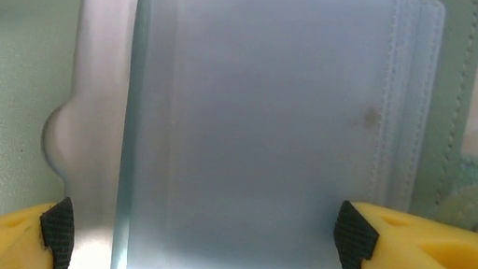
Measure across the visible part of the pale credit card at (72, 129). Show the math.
Physical size ≈ 2.5 cm
Edge pixels: (45, 127), (123, 135)
Size in the image = √((123 - 45)² + (135 - 127)²) = 78 px
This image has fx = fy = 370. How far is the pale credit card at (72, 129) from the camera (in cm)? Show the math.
Distance = focal length · physical size / size in the image = 370 · 2.5 / 78 = 11.9 cm
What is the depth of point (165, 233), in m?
0.097
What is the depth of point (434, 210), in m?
0.096
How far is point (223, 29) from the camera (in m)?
0.091
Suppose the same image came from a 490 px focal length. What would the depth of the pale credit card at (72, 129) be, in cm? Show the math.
Distance = focal length · physical size / size in the image = 490 · 2.5 / 78 = 15.7 cm
